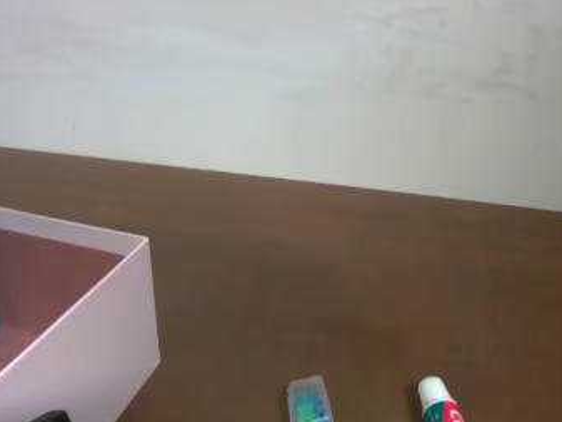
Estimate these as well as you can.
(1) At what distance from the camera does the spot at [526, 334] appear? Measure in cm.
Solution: 39.2 cm.
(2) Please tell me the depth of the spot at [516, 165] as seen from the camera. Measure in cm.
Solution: 58.0 cm.
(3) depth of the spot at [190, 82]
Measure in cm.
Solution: 60.4 cm.
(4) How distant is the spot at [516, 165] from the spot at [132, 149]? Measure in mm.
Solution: 438 mm.
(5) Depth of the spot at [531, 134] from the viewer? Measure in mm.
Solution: 562 mm.
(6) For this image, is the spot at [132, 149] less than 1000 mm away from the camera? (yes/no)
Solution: Yes.
